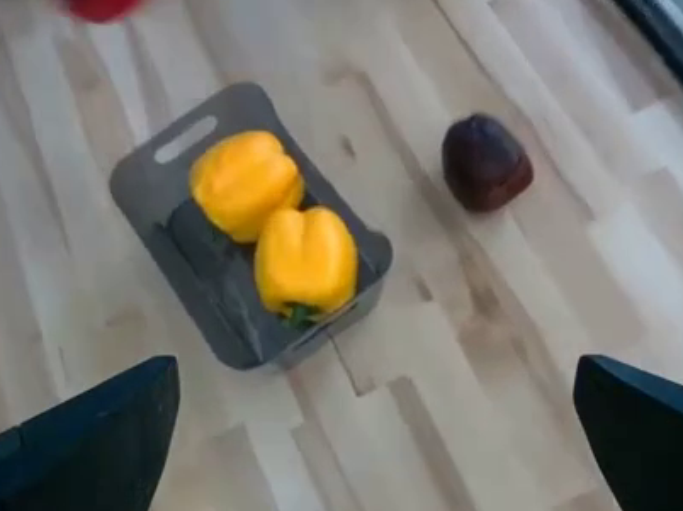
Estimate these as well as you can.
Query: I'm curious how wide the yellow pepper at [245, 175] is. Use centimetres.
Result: Width-wise, the yellow pepper at [245, 175] comes in at 7.7 centimetres.
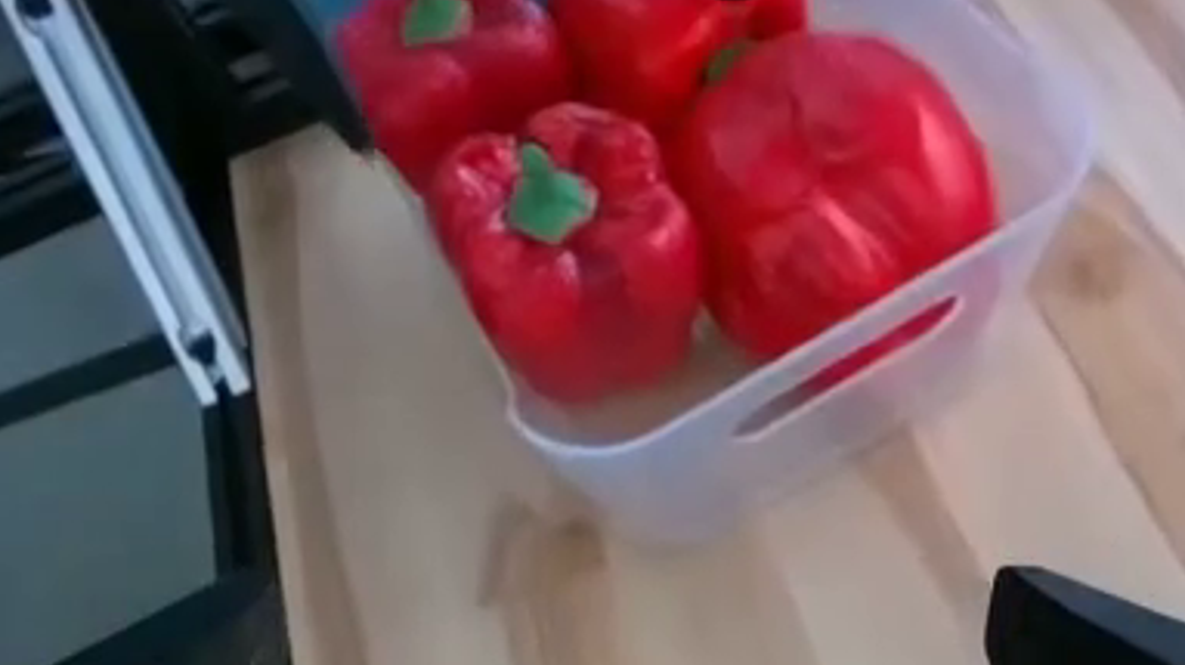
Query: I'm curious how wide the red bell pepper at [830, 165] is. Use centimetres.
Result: Width-wise, the red bell pepper at [830, 165] comes in at 6.4 centimetres.
